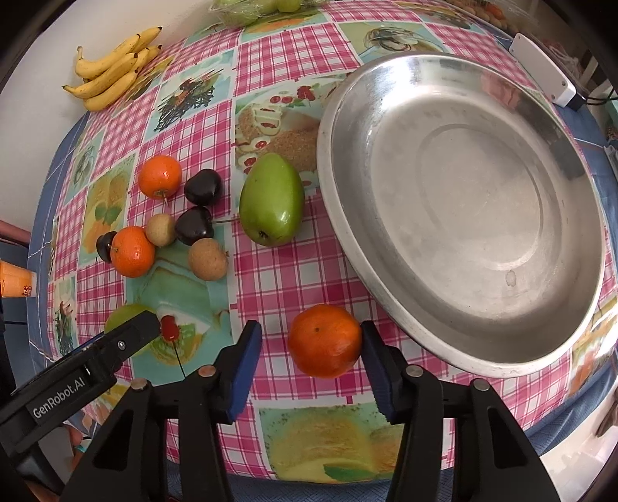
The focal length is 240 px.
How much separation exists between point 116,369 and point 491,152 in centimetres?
29.0

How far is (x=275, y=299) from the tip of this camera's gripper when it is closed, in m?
0.027

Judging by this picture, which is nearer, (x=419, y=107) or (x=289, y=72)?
(x=419, y=107)

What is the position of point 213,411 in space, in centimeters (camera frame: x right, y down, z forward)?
(-3.0, 4.7, 6.1)

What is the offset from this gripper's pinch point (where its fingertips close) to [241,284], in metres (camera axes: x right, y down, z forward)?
(-0.043, -0.025, 0.014)

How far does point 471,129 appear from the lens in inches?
5.06

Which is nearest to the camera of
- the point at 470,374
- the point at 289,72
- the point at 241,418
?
the point at 470,374

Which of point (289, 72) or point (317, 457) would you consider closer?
point (317, 457)

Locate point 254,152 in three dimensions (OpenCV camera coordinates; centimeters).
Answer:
(-3.9, -8.4, 15.8)

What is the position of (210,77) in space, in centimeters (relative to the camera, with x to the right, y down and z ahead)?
(-11.0, -21.2, 18.8)

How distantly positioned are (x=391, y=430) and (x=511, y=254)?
13.5cm

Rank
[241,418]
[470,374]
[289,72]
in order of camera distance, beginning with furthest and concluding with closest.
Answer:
[289,72], [241,418], [470,374]

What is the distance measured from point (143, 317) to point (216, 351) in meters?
0.054

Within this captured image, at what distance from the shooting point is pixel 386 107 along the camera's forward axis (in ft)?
0.448

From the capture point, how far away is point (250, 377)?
0.089m

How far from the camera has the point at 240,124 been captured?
16.4 cm

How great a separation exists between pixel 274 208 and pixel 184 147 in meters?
0.137

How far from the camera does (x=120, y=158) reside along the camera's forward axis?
0.650ft

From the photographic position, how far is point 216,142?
0.546 feet

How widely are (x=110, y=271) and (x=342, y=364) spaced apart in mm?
225

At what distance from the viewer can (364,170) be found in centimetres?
13.4

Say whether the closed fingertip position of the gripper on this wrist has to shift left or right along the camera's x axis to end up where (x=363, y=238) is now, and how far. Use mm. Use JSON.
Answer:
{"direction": "right", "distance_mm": 25}

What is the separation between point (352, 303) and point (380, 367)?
0.170 feet

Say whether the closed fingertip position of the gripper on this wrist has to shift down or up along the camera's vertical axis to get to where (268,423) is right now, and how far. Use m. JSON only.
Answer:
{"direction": "down", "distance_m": 0.063}

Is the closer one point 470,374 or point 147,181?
point 470,374

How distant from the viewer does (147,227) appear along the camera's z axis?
0.466 feet

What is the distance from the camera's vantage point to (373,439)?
0.111m
